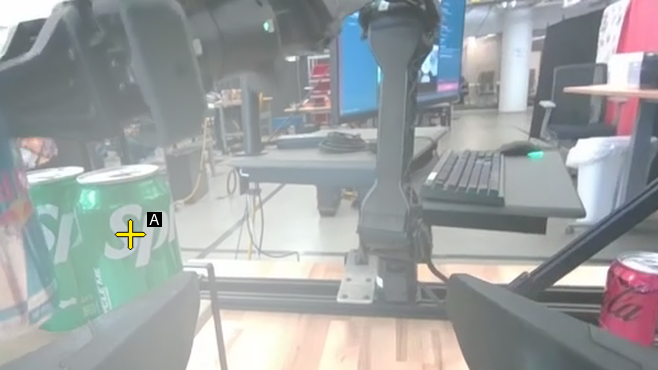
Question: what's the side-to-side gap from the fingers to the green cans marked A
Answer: 11.4 cm left to line up with the green cans marked A.

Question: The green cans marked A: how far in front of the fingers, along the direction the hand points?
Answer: 15.7 cm in the pointing direction.

